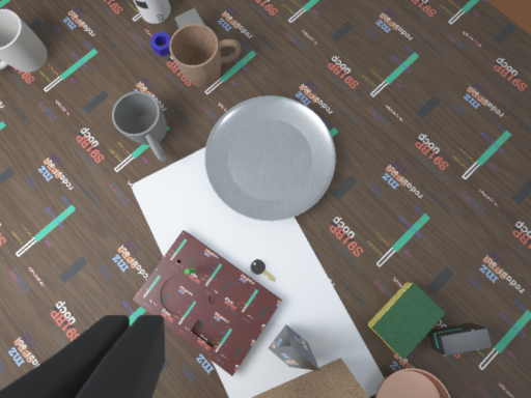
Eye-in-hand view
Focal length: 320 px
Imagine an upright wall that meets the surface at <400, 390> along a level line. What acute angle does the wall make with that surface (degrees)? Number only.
90
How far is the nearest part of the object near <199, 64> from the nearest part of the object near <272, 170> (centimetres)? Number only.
6
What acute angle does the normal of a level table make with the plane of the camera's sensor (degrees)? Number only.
79
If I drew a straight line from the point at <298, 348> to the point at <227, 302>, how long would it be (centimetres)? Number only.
14
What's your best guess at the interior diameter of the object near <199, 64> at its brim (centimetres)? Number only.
7
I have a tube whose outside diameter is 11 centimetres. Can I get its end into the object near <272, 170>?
yes
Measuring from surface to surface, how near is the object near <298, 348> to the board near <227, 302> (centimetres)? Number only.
2
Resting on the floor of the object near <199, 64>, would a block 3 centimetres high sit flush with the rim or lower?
yes
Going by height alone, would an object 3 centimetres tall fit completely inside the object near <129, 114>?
yes
